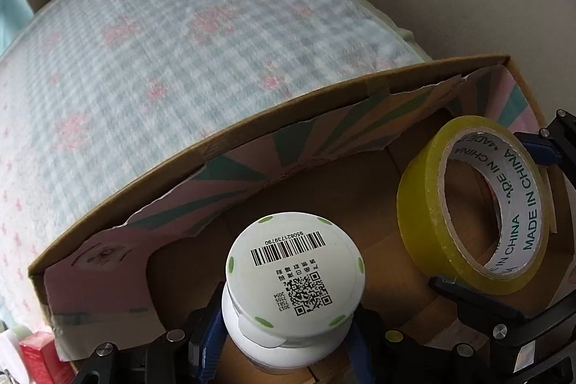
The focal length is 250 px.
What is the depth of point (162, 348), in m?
0.066
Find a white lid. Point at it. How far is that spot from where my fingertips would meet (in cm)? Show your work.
Where the fingertips would meet: at (285, 292), depth ≈ 13.1 cm
White lid: at (295, 270), depth ≈ 6.6 cm
Forward = object depth - fingertip depth = 6.6 - 13.1 = -6.5 cm
Right of the fingertips ≈ 0.3 cm
Down from the fingertips ≈ -2.3 cm
Distance = sqrt(forward^2 + right^2 + down^2) = sqrt((-6.5)^2 + 0.3^2 + (-2.3)^2) = 6.9 cm
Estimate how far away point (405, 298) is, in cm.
18.2
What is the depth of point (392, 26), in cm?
20.1
